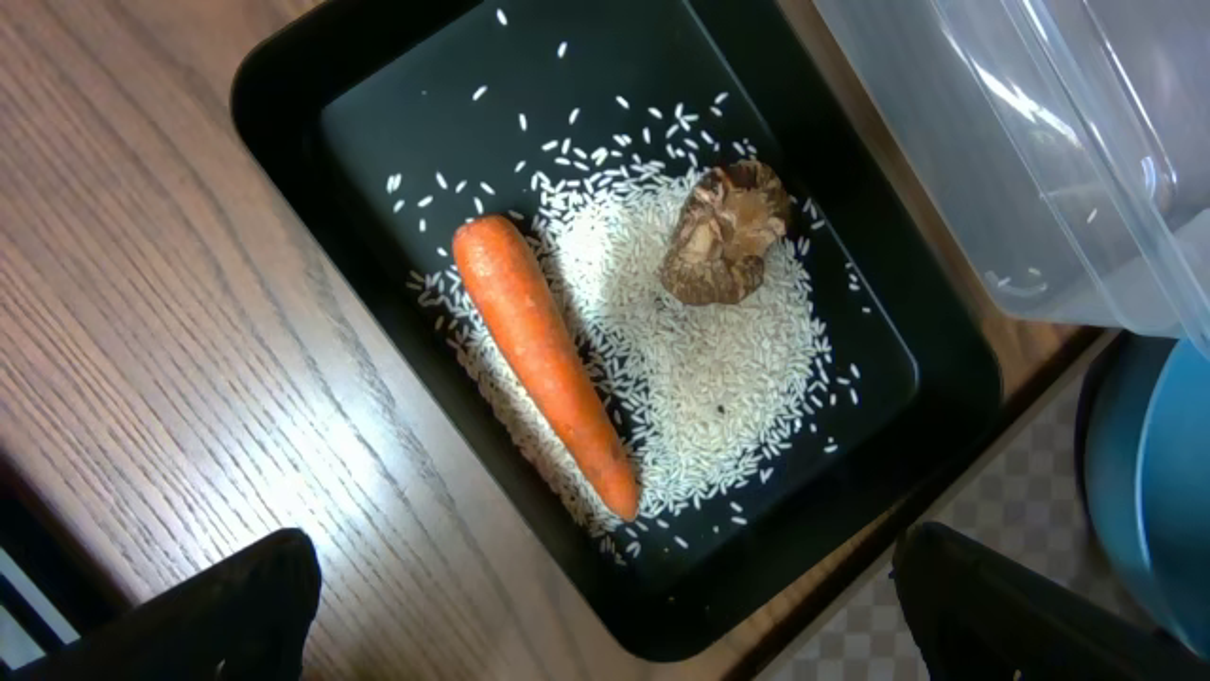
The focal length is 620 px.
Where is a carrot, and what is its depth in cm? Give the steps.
Pixel: (498, 263)
Edge pixels: (475, 222), (622, 517)
Span in pixels = √((622 − 475)² + (517 − 222)²) = 330 px
Physical span ≈ 13.1 cm
Distance = focal length × physical span / span in pixels = 620 × 13.1 / 330 = 24.6 cm
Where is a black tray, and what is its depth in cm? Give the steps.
Pixel: (354, 112)
Edge pixels: (428, 385), (829, 94)
Span in pixels = √((829 − 428)² + (385 − 94)²) = 495 px
Physical span ≈ 19.3 cm
Distance = focal length × physical span / span in pixels = 620 × 19.3 / 495 = 24.2 cm
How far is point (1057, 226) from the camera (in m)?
0.218
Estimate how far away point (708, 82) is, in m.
0.261
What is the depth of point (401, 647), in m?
0.261
